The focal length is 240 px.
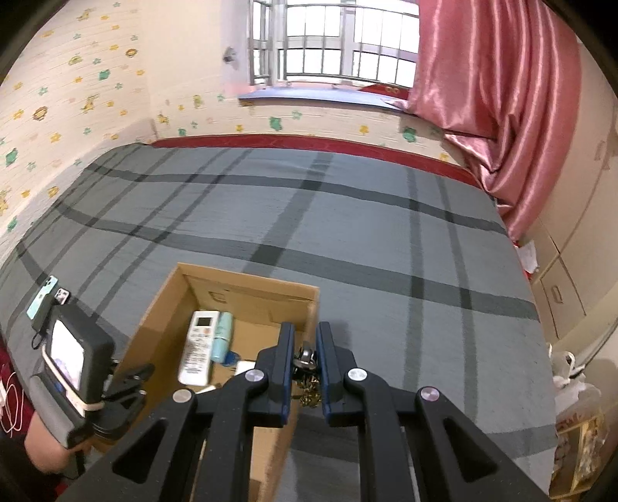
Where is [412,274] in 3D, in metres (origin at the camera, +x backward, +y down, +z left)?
(-0.450, 0.013, -0.220)

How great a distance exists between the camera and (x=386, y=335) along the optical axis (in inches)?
14.24

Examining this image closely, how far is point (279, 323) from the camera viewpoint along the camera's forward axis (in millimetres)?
365

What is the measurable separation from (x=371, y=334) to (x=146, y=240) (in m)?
0.580

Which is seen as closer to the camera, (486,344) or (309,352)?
(309,352)

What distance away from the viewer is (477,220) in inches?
22.75

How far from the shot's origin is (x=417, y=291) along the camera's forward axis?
42.0cm

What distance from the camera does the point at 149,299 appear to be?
40.5 centimetres

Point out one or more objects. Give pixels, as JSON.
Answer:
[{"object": "ring", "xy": [307, 367]}]

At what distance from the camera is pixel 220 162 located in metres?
0.789

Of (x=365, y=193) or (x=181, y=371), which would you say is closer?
(x=181, y=371)

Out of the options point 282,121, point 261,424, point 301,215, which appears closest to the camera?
point 261,424

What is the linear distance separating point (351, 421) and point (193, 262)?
19.23 inches

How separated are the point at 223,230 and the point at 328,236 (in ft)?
0.819

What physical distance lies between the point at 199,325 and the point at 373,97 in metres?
1.409

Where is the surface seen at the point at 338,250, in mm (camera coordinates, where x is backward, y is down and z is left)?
(-495, -36, -71)

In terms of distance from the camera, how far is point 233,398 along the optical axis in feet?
0.205

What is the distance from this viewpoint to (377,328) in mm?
371
